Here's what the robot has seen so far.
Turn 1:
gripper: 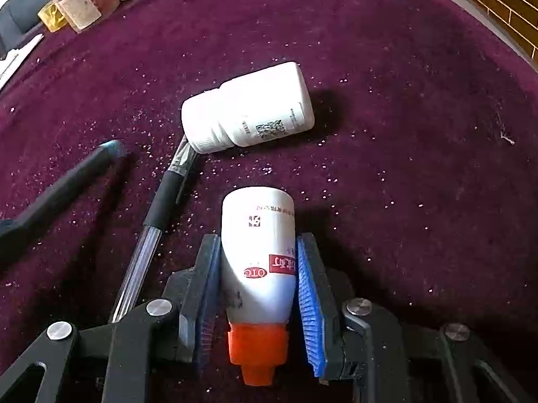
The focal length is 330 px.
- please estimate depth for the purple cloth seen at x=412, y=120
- about 13.6 centimeters
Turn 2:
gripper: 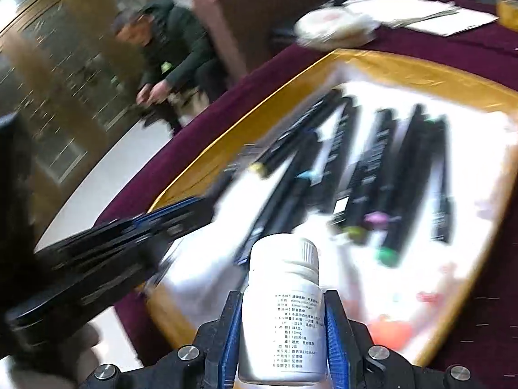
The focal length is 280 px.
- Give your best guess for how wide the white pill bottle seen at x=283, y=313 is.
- about 3.2 centimeters
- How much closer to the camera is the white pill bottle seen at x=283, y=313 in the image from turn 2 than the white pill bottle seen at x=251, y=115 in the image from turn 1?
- 4.8 centimeters
